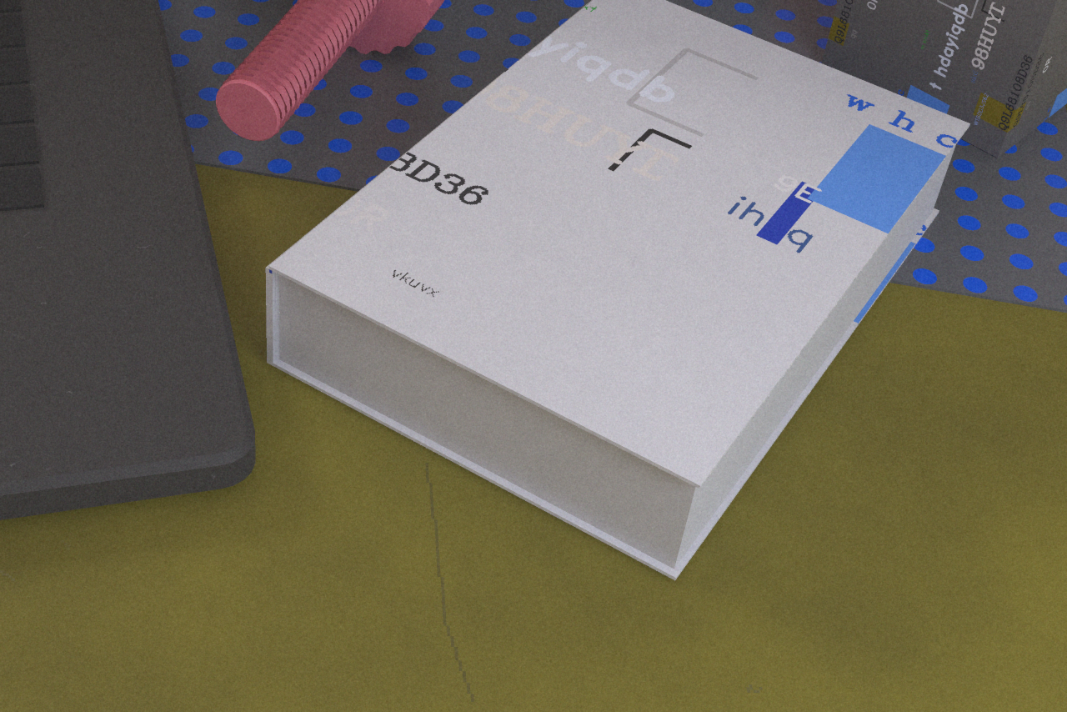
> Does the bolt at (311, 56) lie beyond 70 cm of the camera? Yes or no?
No
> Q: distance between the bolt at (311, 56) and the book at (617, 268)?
~12.0 cm
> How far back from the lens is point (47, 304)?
~39.5 cm
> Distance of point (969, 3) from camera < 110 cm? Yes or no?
Yes
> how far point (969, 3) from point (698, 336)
~17.2 cm
